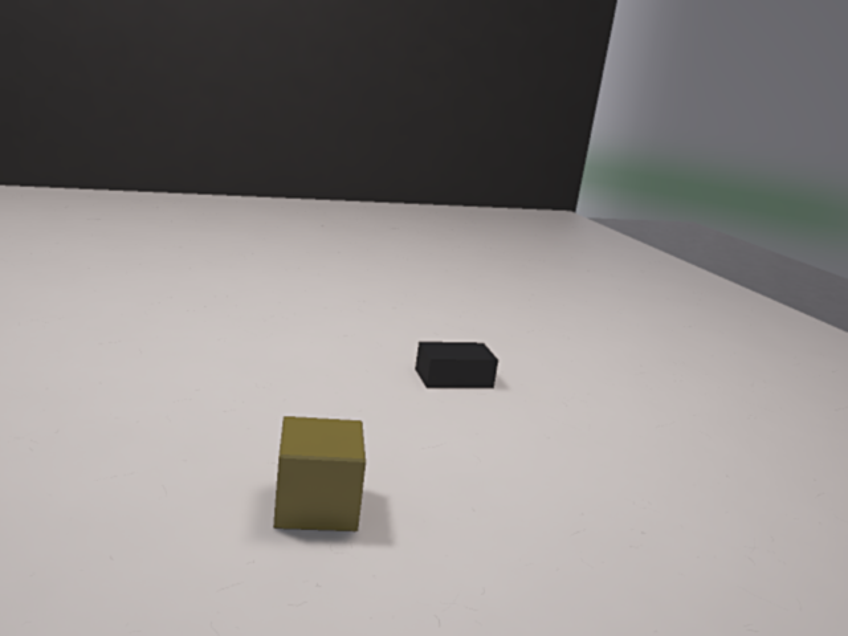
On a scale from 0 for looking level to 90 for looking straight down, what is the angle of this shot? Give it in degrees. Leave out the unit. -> 19
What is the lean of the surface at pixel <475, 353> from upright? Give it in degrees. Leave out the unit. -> 89
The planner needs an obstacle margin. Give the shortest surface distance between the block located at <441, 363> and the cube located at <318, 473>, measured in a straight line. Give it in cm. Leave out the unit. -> 16.2
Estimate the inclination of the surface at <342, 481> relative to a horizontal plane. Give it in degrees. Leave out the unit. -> 90
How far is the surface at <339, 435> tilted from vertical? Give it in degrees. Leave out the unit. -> 90
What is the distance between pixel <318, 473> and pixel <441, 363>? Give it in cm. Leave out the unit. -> 22.1
